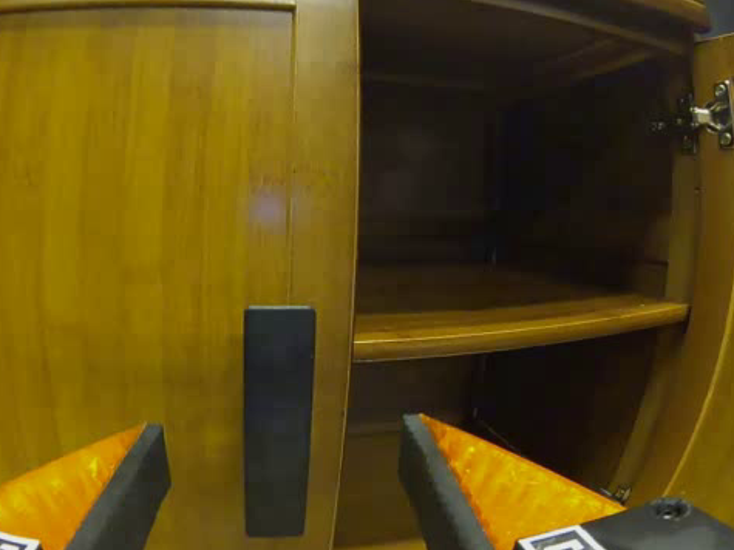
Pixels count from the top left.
Where in the image do you see a wooden shelf, and how far from the camera (in centimetres)? <506, 315>, 32 cm
Estimate how far from the lens the black vertical bar handle is. Use centimetres. Roughly is fine. Digits only. 23
How far is the spot at <217, 346> from the spot at <210, 204>? Use centimetres. Roughly is fine. Digits only. 8
From this vantage point, how far off is the spot at <592, 244>? Use centimetres. Roughly is fine. Digits only. 42
